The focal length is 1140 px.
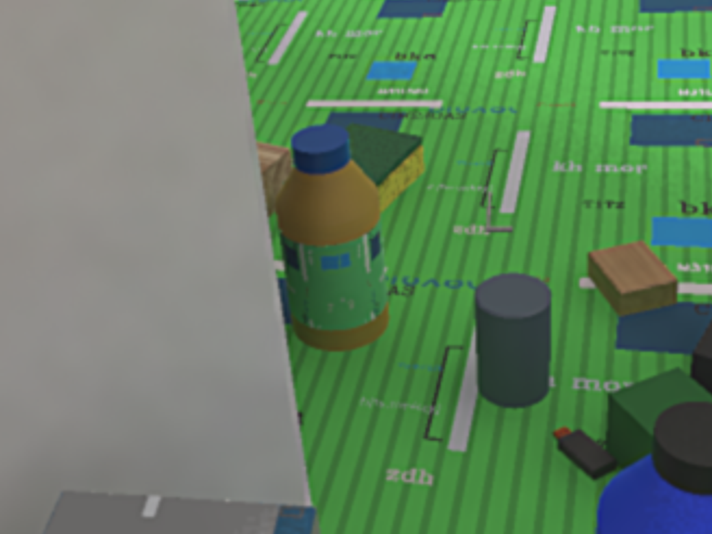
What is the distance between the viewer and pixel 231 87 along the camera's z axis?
30.8 centimetres

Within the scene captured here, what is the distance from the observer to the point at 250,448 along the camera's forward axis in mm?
371

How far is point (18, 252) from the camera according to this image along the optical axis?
11.00 inches

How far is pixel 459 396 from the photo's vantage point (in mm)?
602

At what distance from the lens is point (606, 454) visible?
1.805 feet

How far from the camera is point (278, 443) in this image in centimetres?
38.0

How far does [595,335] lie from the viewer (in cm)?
63.3
